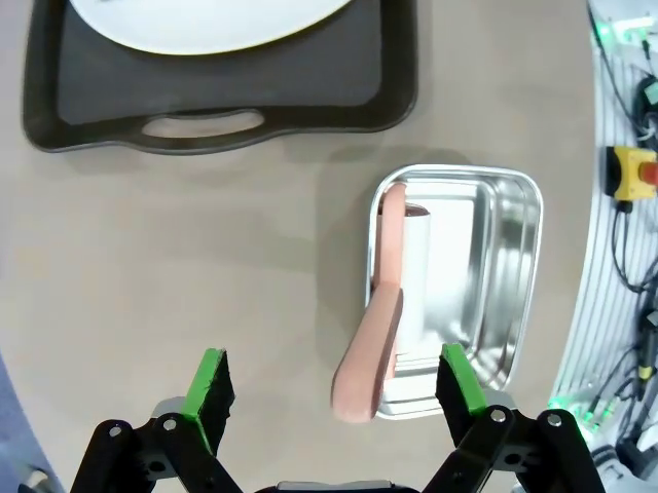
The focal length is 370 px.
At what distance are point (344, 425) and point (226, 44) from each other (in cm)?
32.9

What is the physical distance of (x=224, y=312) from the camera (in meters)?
0.281

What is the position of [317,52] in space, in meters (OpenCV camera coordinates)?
(-0.008, -0.142, 0.239)

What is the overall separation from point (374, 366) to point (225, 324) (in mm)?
176

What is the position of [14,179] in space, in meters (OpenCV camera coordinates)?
(-0.261, -0.061, 0.228)

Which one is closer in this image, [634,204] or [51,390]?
[51,390]

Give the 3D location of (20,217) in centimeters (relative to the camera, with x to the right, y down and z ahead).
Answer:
(-25.9, -2.9, 23.7)

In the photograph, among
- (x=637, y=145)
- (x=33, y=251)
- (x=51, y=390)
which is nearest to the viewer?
(x=33, y=251)

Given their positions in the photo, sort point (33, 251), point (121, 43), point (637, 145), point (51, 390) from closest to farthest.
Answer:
point (121, 43) < point (33, 251) < point (51, 390) < point (637, 145)

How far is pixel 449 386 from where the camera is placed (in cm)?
11.6

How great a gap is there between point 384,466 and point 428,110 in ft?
1.136

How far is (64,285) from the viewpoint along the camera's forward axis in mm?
257

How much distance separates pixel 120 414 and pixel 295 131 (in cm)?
29.7

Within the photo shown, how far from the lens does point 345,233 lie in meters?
0.278

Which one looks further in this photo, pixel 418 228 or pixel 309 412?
pixel 309 412

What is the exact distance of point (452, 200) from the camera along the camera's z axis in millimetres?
282

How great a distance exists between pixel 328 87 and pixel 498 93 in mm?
141

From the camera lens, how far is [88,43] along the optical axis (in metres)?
0.212

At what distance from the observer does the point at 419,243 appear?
9.45 inches

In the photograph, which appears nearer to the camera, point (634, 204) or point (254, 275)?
point (254, 275)

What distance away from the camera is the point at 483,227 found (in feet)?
0.943

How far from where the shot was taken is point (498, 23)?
0.816 ft

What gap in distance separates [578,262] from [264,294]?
0.302 meters
